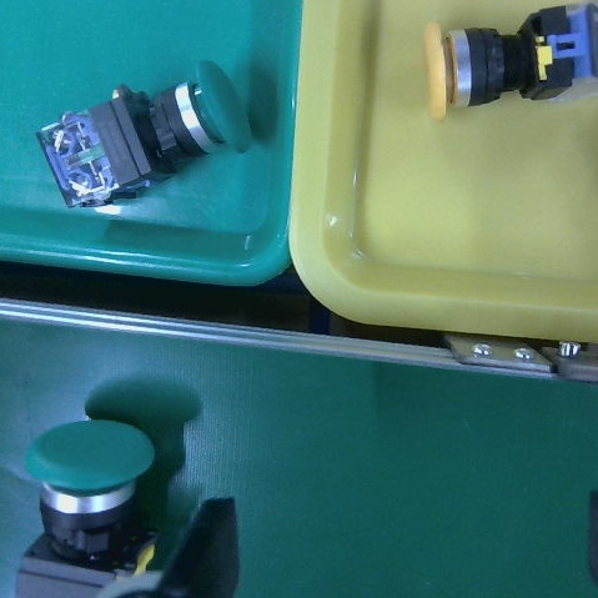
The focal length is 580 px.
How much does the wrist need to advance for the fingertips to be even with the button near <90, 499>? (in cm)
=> 3.1 cm
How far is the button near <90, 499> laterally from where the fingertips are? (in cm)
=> 10.3 cm to the left
